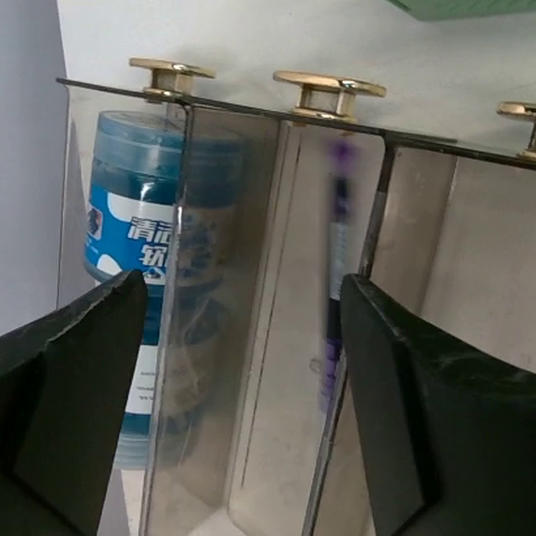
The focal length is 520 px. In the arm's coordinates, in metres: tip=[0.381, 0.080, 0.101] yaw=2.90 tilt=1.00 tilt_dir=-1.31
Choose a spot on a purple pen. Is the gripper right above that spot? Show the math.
Purple pen: pixel (336, 228)
Where the gripper would land: (368, 258)
Offset right in the image ≈ -0.014 m
Offset up in the image ≈ 0.012 m
Image right, in the arm's axes = (cos(yaw), sin(yaw)) = (cos(2.90), sin(2.90)) = (-0.971, 0.239)
Image up, in the arm's axes = (-sin(yaw), cos(yaw)) = (-0.239, -0.971)
Move = offset right × image right + offset up × image up = -0.014 × (-0.971, 0.239) + 0.012 × (-0.239, -0.971) = (0.011, -0.015) m
New position = tip + move = (0.381, 0.080) + (0.011, -0.015) = (0.392, 0.065) m
Length of the move = √(0.011² + (-0.015)²) = 0.019 m
Lined up (within 0.02 m)? 0.019 < 0.02, so yes
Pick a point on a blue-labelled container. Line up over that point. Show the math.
Blue-labelled container: pixel (144, 237)
Where the gripper would land: (368, 258)
Offset right in the image ≈ -0.071 m
Offset up in the image ≈ 0.009 m
Image right, in the arm's axes = (cos(yaw), sin(yaw)) = (cos(2.90), sin(2.90)) = (-0.971, 0.239)
Image up, in the arm's axes = (-sin(yaw), cos(yaw)) = (-0.239, -0.971)
Move = offset right × image right + offset up × image up = -0.071 × (-0.971, 0.239) + 0.009 × (-0.239, -0.971) = (0.067, -0.026) m
New position = tip + move = (0.381, 0.080) + (0.067, -0.026) = (0.448, 0.054) m
Length of the move = √(0.067² + (-0.026)²) = 0.072 m
Lined up to begin with (within 0.02 m)? 0.072 ≥ 0.02, so no
